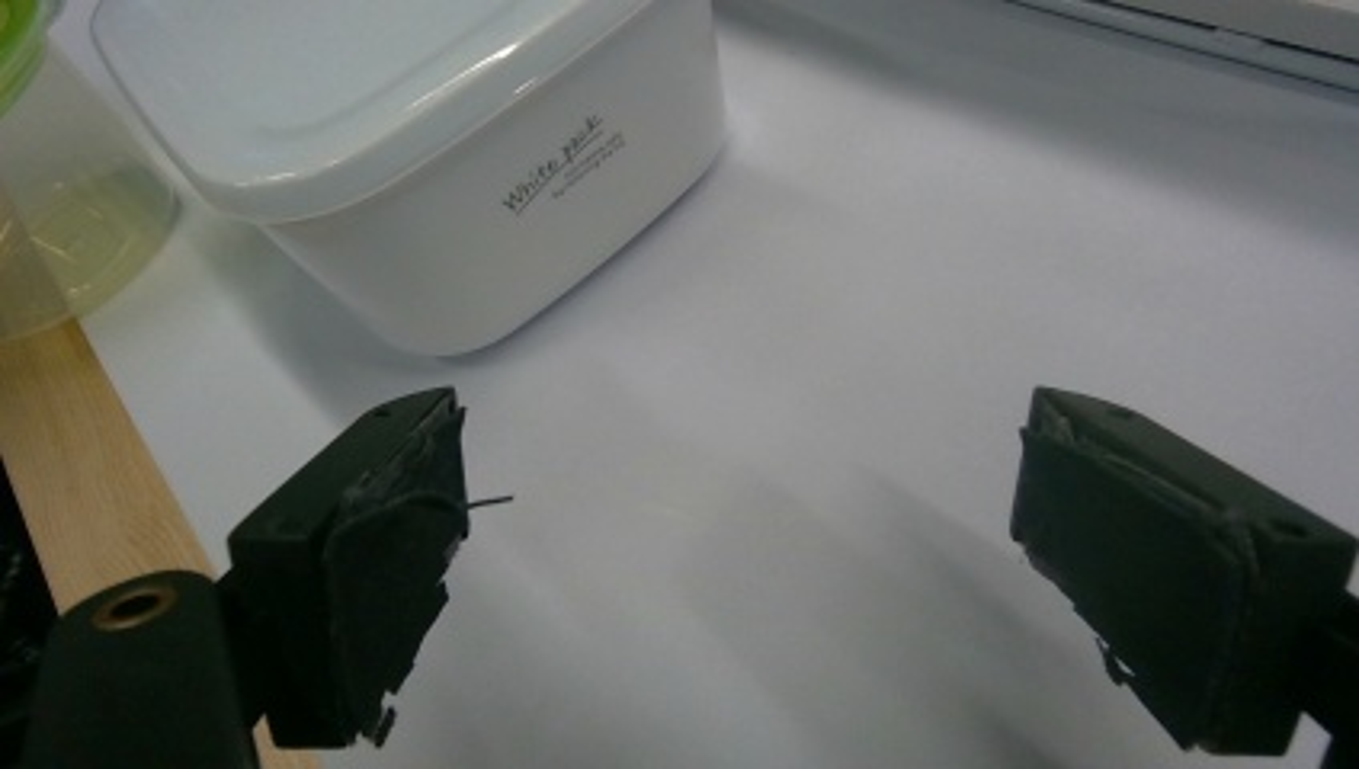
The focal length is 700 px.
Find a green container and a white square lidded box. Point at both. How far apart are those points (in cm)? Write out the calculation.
Green container: at (62, 206), depth ≈ 24.2 cm
White square lidded box: at (418, 145), depth ≈ 11.1 cm
Difference across the image ≈ 17.5 cm
Depth difference = 24.2 - 11.1 = 13.1 cm
Straight-line distance = √(difference across the image² + depth difference²) = √(17.5² + 13.1²) = 21.9 cm
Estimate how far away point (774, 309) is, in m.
0.157
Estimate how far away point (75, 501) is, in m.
0.180
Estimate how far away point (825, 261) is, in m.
0.161
